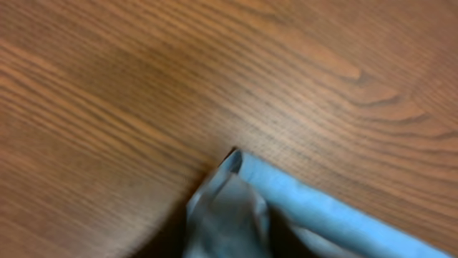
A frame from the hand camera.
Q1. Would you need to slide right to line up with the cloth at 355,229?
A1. Yes

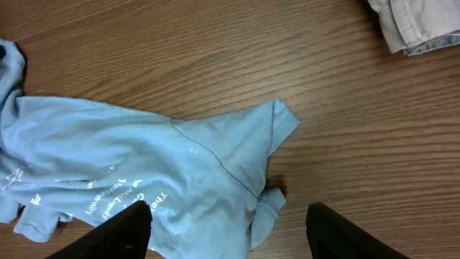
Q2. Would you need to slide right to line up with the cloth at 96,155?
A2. No

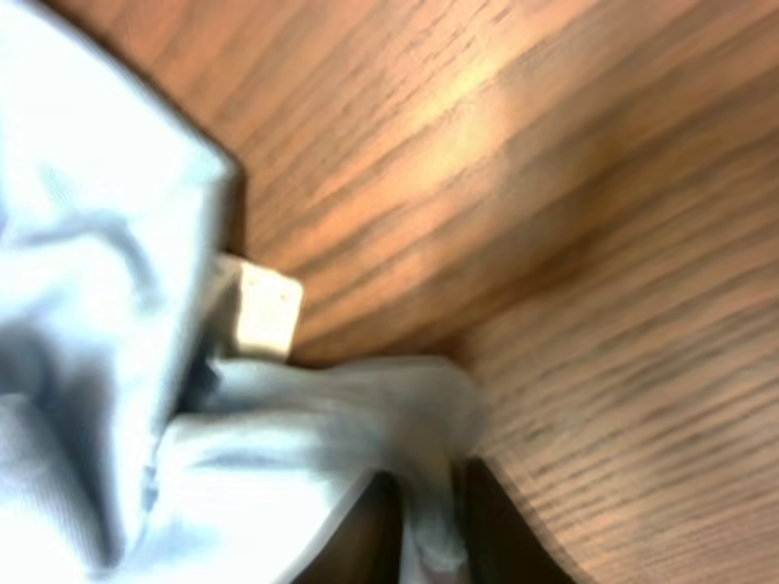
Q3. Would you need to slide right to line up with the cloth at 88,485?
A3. No

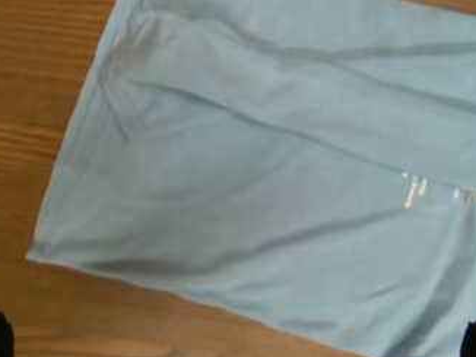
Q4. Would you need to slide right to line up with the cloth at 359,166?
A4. Yes

